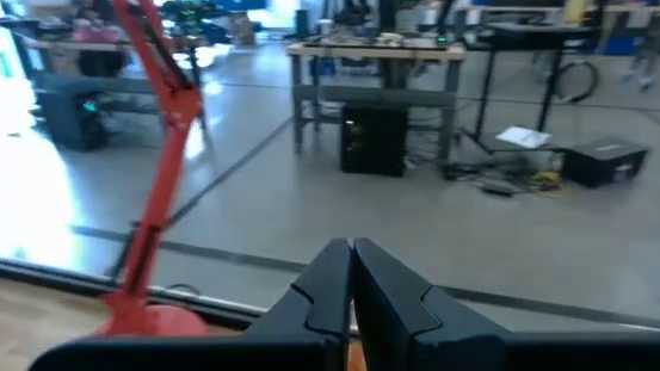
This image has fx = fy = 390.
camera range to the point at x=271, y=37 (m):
5.55
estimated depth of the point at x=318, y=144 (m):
3.33
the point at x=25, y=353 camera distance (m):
0.41
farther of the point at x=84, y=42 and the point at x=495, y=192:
point at x=84, y=42
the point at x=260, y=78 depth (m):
5.19
